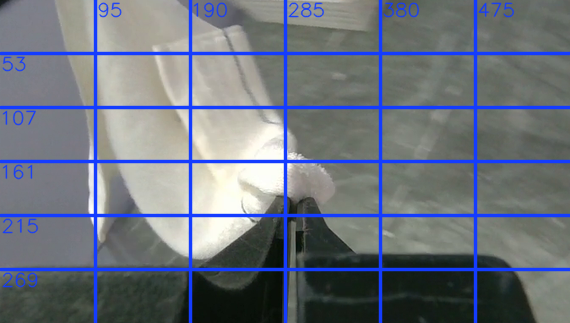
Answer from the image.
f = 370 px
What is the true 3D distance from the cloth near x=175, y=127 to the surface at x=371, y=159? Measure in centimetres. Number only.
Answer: 28.1
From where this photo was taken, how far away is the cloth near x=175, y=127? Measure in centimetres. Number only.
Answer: 29.6
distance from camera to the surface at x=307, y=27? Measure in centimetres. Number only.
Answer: 65.0
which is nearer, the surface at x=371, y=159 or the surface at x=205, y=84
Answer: surface at x=205, y=84
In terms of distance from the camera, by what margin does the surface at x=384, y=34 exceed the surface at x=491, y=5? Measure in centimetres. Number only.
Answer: 8.7
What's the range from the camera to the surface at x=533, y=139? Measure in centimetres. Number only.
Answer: 37.9
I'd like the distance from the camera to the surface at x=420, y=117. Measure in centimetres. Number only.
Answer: 46.7
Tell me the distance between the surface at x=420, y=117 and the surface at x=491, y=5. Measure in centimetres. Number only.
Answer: 17.5
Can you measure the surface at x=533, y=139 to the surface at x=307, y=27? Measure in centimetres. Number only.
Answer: 41.5
